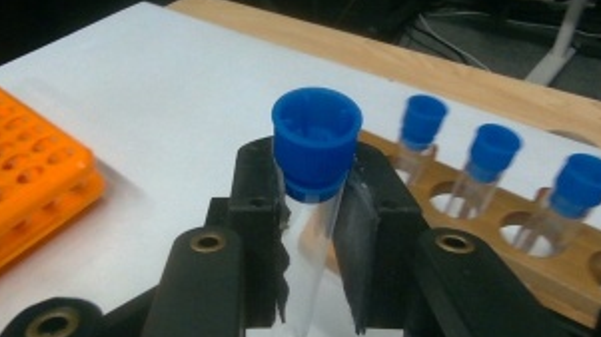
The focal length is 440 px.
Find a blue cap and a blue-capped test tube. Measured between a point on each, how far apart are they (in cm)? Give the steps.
Blue cap: pixel (318, 118), depth ~ 7.5 cm
Blue-capped test tube: pixel (426, 110), depth ~ 17.0 cm
Gap across the image ~ 5.6 cm
Depth gap = 17.0 - 7.5 = 9.5 cm
Distance = sqrt(gap across the image**2 + depth gap**2) = sqrt(5.6**2 + 9.5**2) = 11.0 cm
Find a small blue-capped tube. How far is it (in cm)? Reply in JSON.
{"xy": [588, 178], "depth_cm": 14.1}
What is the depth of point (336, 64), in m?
0.444
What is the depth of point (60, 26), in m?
1.177
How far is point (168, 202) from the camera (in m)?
0.321
